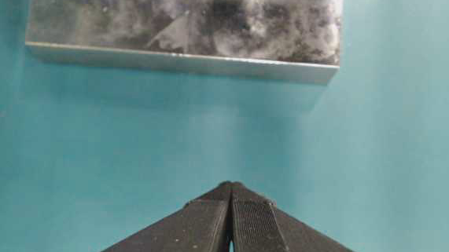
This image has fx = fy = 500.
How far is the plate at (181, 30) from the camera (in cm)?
22.9
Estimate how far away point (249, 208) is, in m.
0.122
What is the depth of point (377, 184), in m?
0.245
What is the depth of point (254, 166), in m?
0.244
